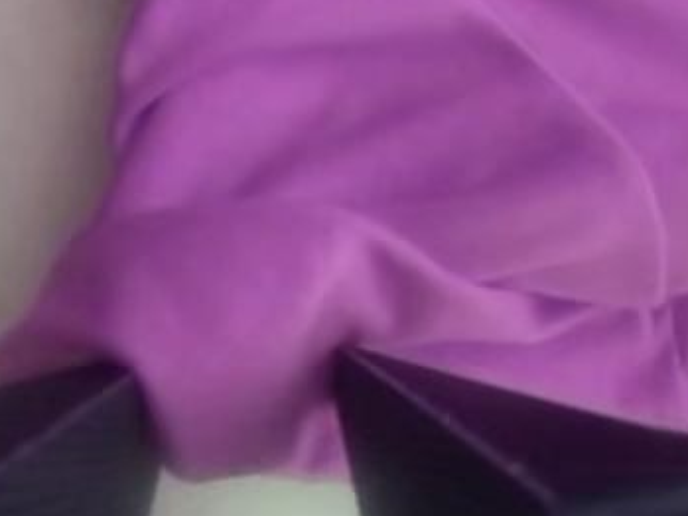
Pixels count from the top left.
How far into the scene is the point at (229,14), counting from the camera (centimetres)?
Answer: Its depth is about 10.1 cm.
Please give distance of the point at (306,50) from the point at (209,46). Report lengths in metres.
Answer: It comes to 0.015 m.
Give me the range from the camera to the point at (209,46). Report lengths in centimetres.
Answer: 10.1 cm.
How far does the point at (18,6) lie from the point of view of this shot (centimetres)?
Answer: Close to 11.5 cm.
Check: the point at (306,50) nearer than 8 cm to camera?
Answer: No.
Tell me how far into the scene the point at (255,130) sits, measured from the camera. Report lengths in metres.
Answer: Depth: 0.102 m.
